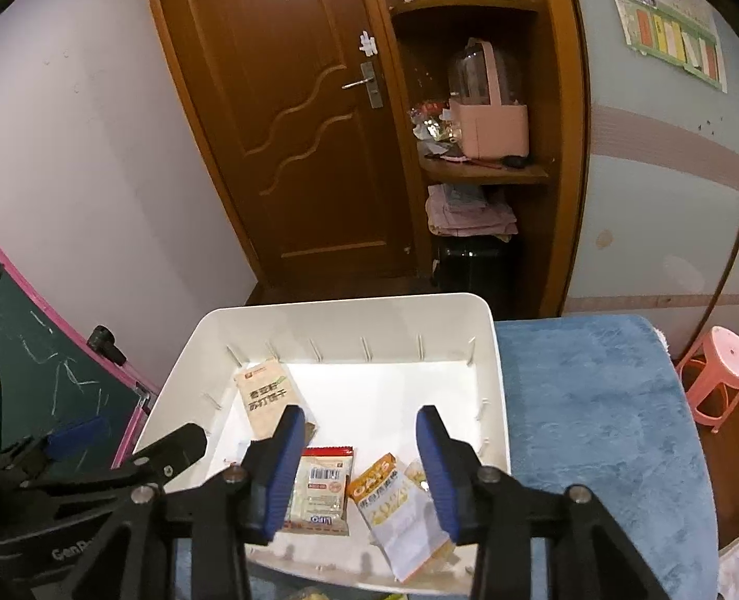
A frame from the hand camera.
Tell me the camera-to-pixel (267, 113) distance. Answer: Roughly 110.2 centimeters.
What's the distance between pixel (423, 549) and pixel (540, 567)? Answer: Roughly 12.7 centimeters.
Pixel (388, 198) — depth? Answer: Roughly 132.2 centimeters.
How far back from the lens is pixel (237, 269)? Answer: Roughly 149.2 centimeters.
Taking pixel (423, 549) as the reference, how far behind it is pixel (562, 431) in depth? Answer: Roughly 10.5 centimeters.
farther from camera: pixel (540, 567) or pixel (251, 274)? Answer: Pixel (251, 274).
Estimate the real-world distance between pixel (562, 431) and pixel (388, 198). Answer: Roughly 121.7 centimeters.
